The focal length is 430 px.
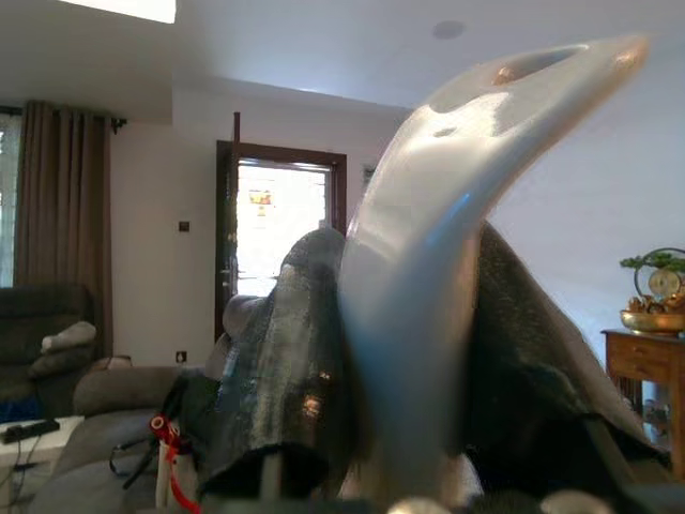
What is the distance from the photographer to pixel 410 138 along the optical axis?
0.218ft

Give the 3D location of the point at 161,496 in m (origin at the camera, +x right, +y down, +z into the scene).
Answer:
(-0.381, 0.509, 0.894)

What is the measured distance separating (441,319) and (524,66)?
0.043m

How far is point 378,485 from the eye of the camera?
0.064 meters

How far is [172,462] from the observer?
2.744 feet

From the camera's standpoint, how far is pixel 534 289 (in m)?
0.065

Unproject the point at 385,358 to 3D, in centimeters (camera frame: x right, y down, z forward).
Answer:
(0.6, 1.5, 6.1)

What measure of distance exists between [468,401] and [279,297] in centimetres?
3.3

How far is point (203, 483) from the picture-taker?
2.41 inches

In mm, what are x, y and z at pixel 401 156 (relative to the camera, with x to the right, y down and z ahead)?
(9, -14, 65)

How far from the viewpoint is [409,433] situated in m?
0.063

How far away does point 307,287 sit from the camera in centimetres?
6.3

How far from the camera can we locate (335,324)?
0.197 feet

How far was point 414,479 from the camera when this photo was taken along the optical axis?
64 mm

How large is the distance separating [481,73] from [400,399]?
0.182ft

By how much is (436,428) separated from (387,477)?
0.033ft

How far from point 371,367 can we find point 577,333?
30mm

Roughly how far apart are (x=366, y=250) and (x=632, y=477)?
0.050 meters
